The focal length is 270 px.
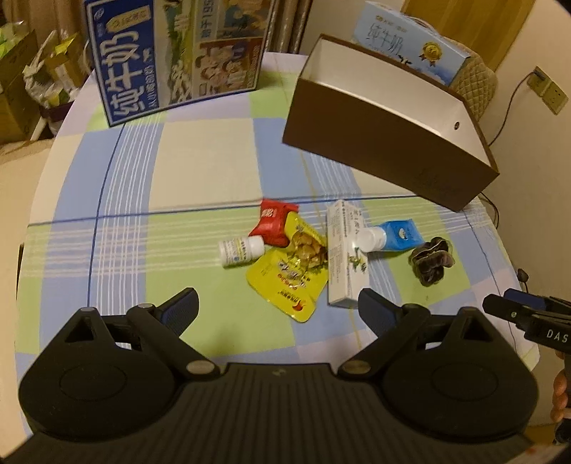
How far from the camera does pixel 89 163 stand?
1.033ft

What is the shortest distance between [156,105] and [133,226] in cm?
22.0

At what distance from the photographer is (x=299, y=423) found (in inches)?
1.68

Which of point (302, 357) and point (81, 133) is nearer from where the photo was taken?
point (302, 357)

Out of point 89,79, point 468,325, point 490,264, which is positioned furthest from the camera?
point 89,79

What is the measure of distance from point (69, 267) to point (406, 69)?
0.662 meters

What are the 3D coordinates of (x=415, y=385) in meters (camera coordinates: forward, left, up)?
(0.049, -0.032, -0.038)

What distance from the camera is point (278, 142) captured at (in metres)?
0.401

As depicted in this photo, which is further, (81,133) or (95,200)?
(81,133)

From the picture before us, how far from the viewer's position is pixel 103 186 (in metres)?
0.303

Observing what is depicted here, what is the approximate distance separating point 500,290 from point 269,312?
0.406 metres

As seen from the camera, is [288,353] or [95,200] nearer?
[288,353]

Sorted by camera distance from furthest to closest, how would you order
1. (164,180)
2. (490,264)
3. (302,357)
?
(490,264)
(164,180)
(302,357)

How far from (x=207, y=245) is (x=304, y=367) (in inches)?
9.92

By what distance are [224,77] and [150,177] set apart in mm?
219

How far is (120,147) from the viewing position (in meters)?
0.340

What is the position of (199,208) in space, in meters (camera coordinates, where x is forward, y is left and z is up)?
(0.318, 0.099, 0.022)

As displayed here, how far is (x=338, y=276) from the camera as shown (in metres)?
0.275

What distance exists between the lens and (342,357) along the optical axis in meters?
0.255

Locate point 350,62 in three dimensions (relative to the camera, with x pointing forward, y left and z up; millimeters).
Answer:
(464, -148, 341)

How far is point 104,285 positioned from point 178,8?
0.363 m

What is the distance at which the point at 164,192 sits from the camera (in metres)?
0.319

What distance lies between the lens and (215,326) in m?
0.251
